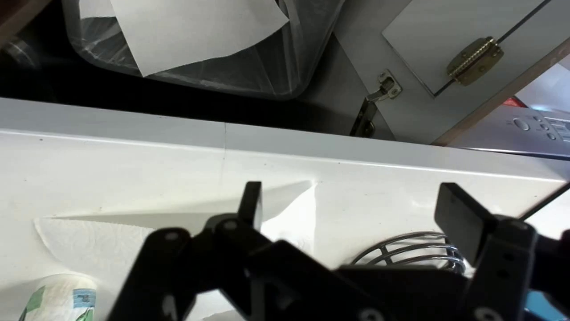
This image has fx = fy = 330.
Need depth of the spot at 324,30 from the camera. Answer in millimeters. Use a full sentence.
The spot at 324,30 sits 533 millimetres from the camera.

distance from camera to the spot at 95,129? Answer in millimeters. Use a full sentence.
The camera sees the spot at 95,129 at a depth of 252 millimetres.

Distance of the spot at 384,234 from the lens? Answer in millimeters. Use a full sentence.
Looking through the camera, the spot at 384,234 is about 406 millimetres away.

Depth to the spot at 365,246, please. Answer in millimeters. Use a full sentence.
The distance from the camera to the spot at 365,246 is 419 millimetres.

Depth estimate for the spot at 555,34, please. Answer in millimeters. Use a full sentence.
The image puts the spot at 555,34 at a depth of 307 millimetres.

Is the spot at 363,202 more than 200 millimetres from where the picture was taken? Return a boolean.
True

Find out if the spot at 62,286 is farther than 500 millimetres from the camera
Return a boolean.
False

